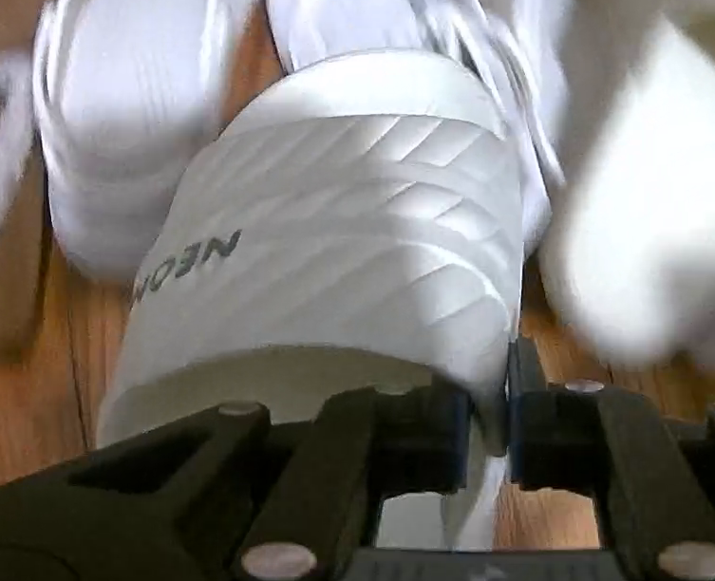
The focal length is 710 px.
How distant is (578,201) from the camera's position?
11.78 inches

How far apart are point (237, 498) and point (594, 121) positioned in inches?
10.70

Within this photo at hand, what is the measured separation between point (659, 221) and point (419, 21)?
0.462 feet

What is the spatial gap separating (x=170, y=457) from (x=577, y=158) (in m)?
0.260

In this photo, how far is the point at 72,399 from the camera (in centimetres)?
32.1

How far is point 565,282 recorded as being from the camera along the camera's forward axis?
0.974ft

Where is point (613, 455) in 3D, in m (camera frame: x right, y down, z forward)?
(0.030, 0.020, 0.079)

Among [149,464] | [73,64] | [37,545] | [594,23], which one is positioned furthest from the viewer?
[594,23]

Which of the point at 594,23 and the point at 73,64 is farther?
the point at 594,23

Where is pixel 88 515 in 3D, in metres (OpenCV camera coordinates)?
(-0.030, 0.025, 0.072)

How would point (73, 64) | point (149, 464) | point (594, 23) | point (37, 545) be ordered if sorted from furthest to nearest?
point (594, 23), point (73, 64), point (149, 464), point (37, 545)

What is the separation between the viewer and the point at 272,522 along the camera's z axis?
7.4 centimetres

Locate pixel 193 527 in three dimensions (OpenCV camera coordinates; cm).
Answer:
(-1.9, 2.7, 7.5)

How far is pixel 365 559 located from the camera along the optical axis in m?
0.068

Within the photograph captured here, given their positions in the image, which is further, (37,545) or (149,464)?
(149,464)

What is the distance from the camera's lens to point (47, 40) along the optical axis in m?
0.275

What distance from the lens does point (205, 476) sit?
0.270 feet

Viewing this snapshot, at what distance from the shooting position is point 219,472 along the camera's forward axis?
8.4 cm

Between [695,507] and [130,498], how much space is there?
6.2cm

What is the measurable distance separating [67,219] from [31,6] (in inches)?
6.11

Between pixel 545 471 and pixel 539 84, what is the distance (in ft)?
0.782

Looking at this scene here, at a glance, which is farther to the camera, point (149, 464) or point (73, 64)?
point (73, 64)

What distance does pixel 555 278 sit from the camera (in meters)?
0.301
